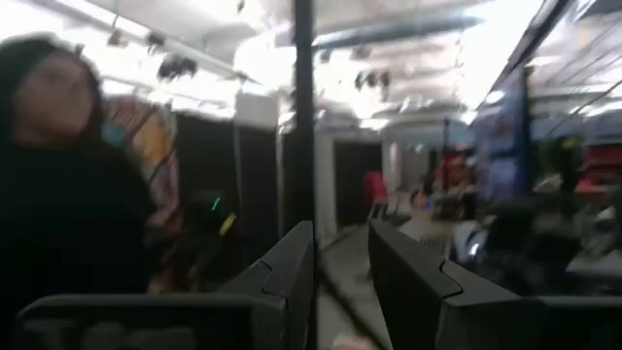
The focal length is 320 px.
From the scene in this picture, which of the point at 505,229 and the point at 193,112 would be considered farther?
the point at 193,112

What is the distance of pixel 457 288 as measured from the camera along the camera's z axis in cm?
6.1

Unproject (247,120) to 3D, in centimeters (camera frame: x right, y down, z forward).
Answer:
(-66.1, -58.2, 323.6)

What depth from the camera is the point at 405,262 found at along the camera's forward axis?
7.4 centimetres

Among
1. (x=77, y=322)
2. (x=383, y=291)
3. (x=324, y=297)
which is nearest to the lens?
(x=77, y=322)

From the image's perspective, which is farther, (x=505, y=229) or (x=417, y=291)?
(x=505, y=229)

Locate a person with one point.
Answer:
[58,175]

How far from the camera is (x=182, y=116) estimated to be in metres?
2.391

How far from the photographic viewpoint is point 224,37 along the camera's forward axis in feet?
10.320

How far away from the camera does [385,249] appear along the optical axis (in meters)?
0.087

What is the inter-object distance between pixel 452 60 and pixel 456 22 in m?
0.495

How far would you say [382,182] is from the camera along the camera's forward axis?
4.331 m

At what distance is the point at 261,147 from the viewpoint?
3.356 m

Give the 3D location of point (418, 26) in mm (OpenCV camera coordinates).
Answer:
(1272, -1793, 3747)

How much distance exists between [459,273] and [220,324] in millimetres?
53

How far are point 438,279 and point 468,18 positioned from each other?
440.2cm

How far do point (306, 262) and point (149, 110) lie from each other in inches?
93.14

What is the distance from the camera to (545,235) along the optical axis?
42.1cm
